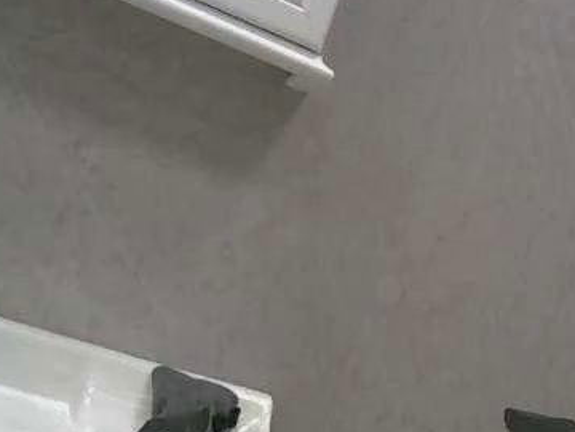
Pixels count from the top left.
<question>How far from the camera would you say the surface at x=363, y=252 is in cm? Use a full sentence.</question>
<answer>The range from the camera to the surface at x=363, y=252 is 79.7 centimetres.</answer>
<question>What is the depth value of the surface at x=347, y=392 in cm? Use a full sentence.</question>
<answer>The surface at x=347, y=392 has a depth from the camera of 81.2 centimetres.</answer>
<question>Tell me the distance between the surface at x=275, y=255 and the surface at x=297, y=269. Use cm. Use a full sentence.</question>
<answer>Going straight from the surface at x=275, y=255 to the surface at x=297, y=269 covers 3.4 centimetres.</answer>
